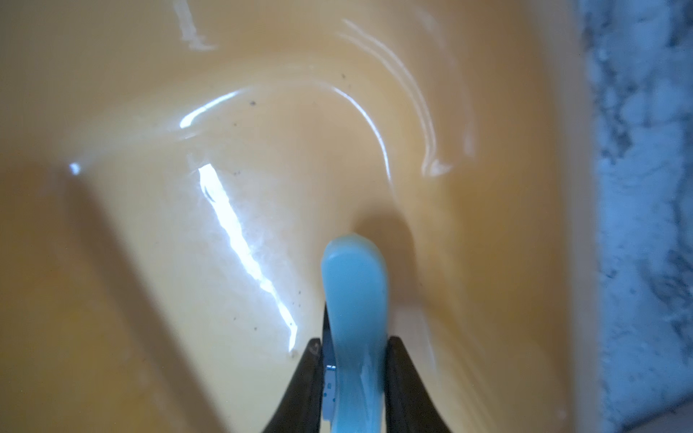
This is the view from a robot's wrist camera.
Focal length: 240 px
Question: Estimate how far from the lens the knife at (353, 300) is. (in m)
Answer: Looks like 0.082 m.

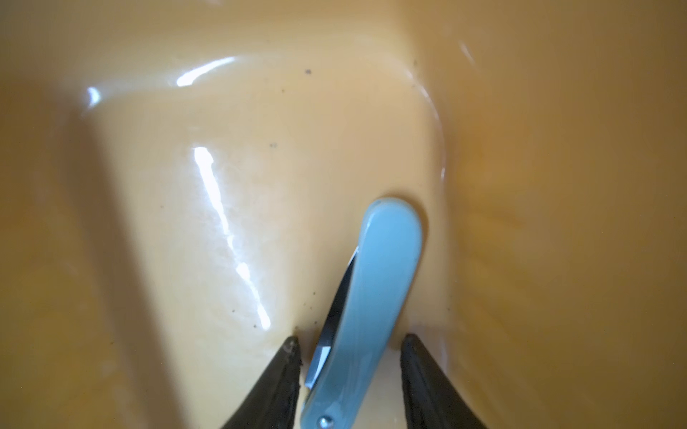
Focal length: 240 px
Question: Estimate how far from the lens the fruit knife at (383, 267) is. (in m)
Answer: Looks like 0.087 m.

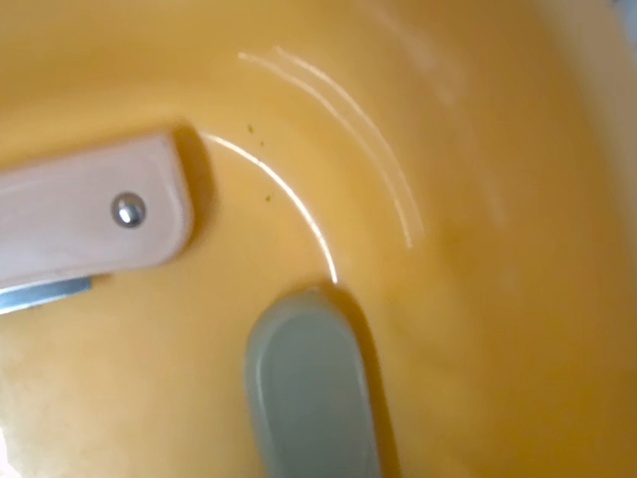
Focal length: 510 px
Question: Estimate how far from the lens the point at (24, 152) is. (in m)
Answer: Looks like 0.094 m.

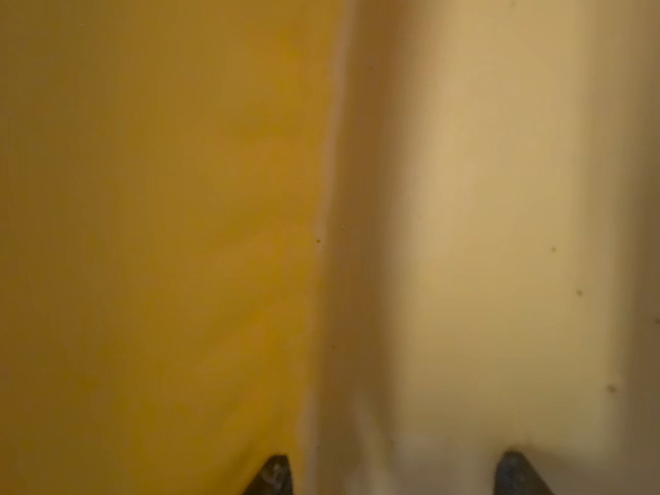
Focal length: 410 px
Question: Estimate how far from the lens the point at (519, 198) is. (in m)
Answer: Looks like 0.079 m.

